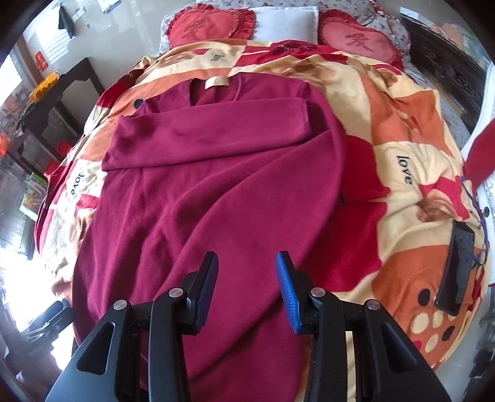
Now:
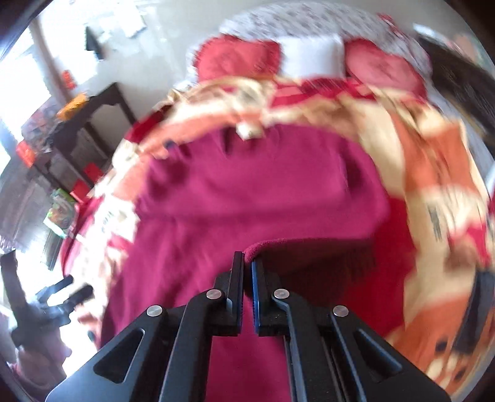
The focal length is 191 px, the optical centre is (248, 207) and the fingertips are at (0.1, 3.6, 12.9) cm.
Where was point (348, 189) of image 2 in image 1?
[310, 130]
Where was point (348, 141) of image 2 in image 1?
[311, 89]
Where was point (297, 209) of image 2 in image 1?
[260, 147]
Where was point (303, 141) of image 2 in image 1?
[266, 88]
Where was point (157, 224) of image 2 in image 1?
[124, 175]
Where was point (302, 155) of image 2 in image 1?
[264, 99]
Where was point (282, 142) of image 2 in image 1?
[245, 88]
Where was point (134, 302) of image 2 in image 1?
[102, 256]
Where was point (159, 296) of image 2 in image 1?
[126, 244]
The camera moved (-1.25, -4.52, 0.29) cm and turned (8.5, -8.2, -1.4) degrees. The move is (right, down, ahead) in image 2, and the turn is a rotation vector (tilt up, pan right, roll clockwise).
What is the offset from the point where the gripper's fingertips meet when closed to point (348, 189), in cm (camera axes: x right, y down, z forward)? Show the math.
In image 1: (310, 130)
Lens distortion: too large to triangulate
Depth by eye ≈ 22.5 cm
Right of the camera ≈ 13.1 cm
Down from the camera ≈ -2.4 cm
Offset = (right, down, depth) - fingertips = (13.1, -2.4, 22.5) - (0.1, 3.6, 12.9) = (13.0, -6.0, 9.6) cm
If I closed now, would that point be between the fingertips? no
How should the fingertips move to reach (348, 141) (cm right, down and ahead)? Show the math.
In image 1: (311, 89)
Lens distortion: too large to triangulate
Depth by eye ≈ 24.6 cm
Right of the camera ≈ 15.1 cm
Down from the camera ≈ -9.9 cm
Offset = (right, down, depth) - fingertips = (15.1, -9.9, 24.6) - (0.1, 3.6, 12.9) = (15.0, -13.5, 11.7) cm
If I closed now, would that point be between the fingertips? no
